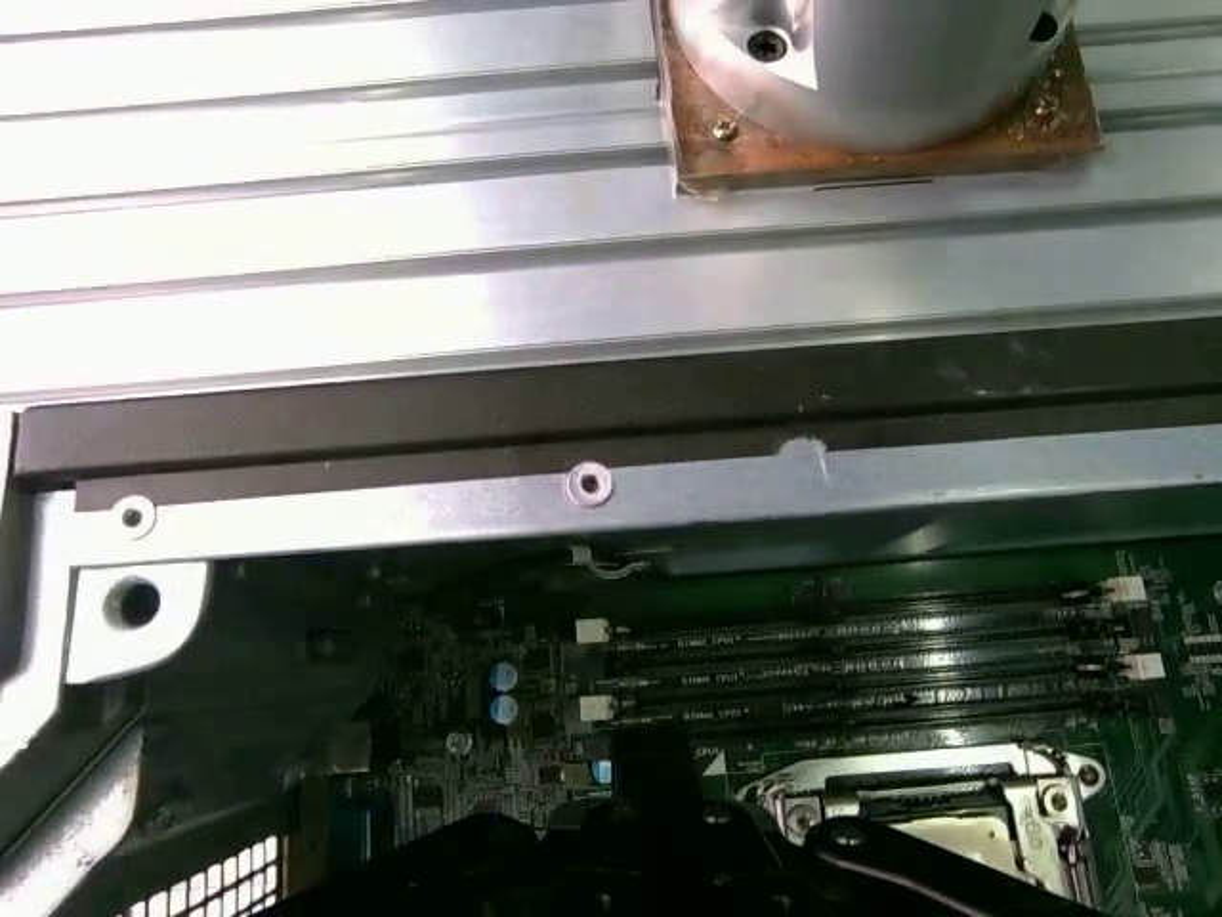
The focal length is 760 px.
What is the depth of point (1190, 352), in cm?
8.1
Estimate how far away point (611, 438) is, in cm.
8.2
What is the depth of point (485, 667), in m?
0.221
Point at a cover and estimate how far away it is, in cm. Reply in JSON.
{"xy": [1041, 776], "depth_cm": 20.5}
